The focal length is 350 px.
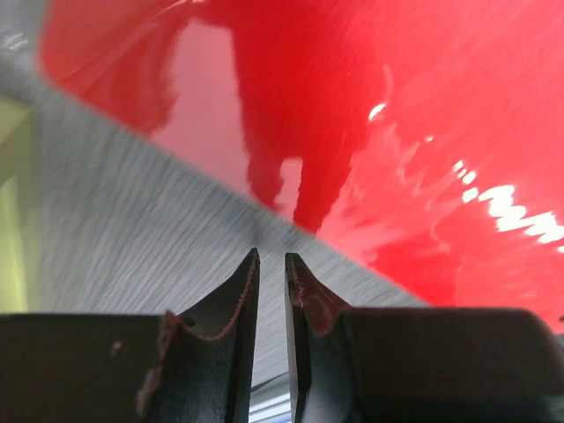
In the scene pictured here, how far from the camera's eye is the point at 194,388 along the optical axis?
42 mm

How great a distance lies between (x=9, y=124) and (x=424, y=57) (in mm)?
114

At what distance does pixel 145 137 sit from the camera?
0.110m

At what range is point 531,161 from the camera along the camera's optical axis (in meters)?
0.111

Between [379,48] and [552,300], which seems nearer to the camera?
[379,48]

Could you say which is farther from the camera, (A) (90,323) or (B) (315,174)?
(B) (315,174)

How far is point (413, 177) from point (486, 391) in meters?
0.098

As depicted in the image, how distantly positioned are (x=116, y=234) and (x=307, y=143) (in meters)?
0.095

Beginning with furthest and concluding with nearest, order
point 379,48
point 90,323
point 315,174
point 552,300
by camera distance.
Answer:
point 552,300 > point 315,174 > point 379,48 > point 90,323

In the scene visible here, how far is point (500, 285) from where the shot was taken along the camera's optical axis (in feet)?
0.537

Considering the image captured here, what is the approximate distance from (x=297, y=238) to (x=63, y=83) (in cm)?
9.8

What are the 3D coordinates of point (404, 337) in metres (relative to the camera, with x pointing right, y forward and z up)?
(0.012, 0.033, -0.012)

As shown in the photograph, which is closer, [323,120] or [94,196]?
[323,120]

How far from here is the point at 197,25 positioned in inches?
3.28

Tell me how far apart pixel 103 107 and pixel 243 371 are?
0.084 m

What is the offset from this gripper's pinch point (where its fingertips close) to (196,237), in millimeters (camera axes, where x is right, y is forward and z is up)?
(-34, 0, 8)

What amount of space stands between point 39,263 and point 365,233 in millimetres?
157

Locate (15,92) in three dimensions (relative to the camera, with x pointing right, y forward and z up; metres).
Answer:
(-0.077, 0.098, 0.035)

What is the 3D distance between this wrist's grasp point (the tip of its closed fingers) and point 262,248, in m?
0.008

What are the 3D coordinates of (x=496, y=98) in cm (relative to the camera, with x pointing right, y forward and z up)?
(6.0, 9.6, 3.2)

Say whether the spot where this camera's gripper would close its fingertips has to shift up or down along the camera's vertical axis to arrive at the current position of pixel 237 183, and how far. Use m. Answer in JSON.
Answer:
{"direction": "up", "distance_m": 0.029}

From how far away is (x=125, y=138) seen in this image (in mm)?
110

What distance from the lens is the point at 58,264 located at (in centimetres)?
16.9

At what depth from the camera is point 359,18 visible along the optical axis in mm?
81

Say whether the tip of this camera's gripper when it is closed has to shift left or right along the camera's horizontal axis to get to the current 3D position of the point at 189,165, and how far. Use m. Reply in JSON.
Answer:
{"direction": "left", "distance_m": 0.029}

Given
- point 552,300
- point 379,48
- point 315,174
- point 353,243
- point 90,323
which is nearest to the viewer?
point 90,323

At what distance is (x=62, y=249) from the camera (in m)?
0.159
